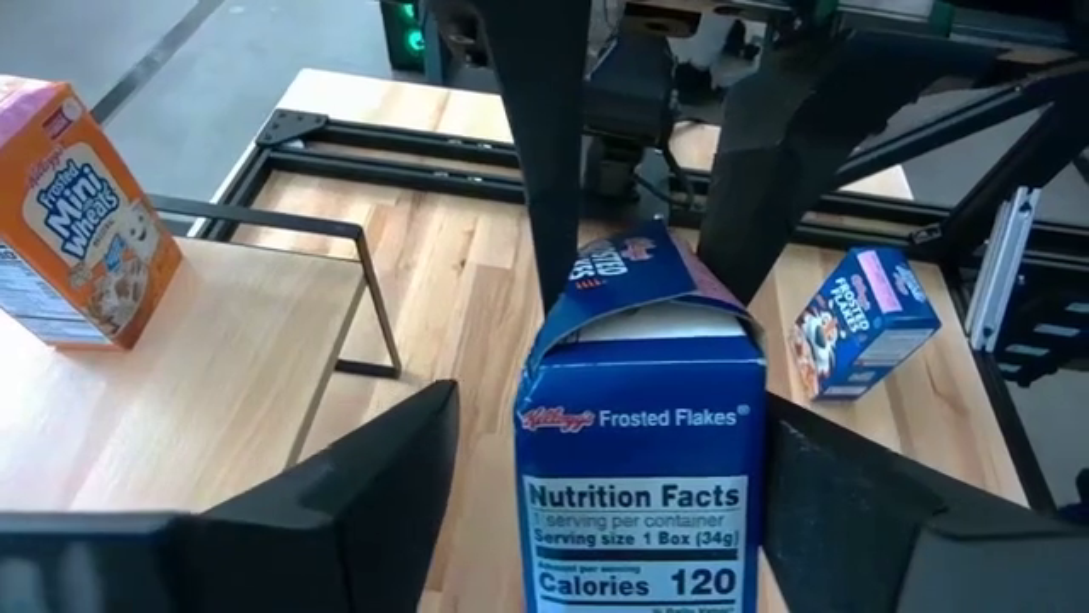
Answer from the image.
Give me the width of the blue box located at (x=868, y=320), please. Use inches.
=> 3.2
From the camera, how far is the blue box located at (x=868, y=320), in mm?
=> 401
